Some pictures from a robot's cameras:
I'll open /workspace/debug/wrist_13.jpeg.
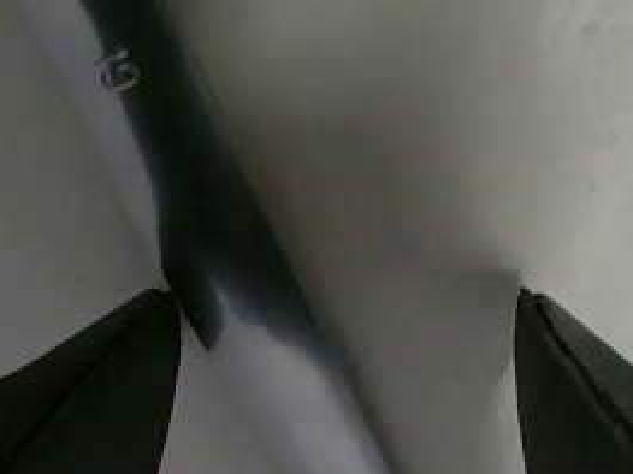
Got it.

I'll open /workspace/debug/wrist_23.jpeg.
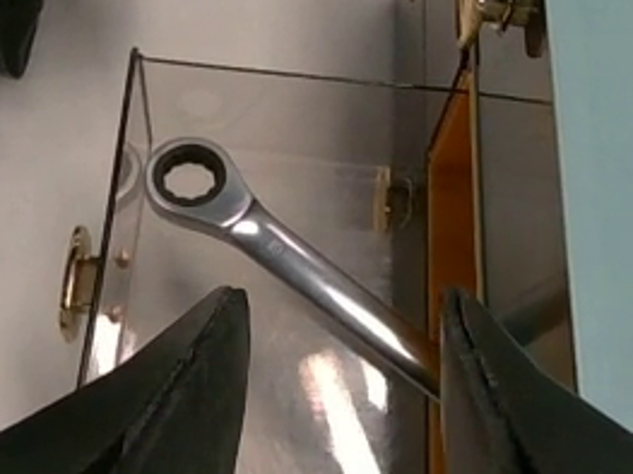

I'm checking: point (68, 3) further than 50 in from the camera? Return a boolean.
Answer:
false
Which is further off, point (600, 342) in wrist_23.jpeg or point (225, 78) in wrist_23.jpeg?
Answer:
For point (600, 342) in wrist_23.jpeg versus point (225, 78) in wrist_23.jpeg, the deeper object is point (225, 78) in wrist_23.jpeg.
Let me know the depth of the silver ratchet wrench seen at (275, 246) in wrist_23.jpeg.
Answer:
The range from the camera to the silver ratchet wrench seen at (275, 246) in wrist_23.jpeg is 14.5 in.
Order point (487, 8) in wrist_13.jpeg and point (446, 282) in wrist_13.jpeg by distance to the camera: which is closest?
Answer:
Between point (487, 8) in wrist_13.jpeg and point (446, 282) in wrist_13.jpeg, the one that comes first in depth is point (487, 8) in wrist_13.jpeg.
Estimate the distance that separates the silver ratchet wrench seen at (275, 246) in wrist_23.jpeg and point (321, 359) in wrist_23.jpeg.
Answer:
Taking depth into account, the silver ratchet wrench seen at (275, 246) in wrist_23.jpeg and point (321, 359) in wrist_23.jpeg are 3.9 in apart.
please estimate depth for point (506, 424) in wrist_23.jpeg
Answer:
From where the picture was taken, point (506, 424) in wrist_23.jpeg is about 3.5 in away.
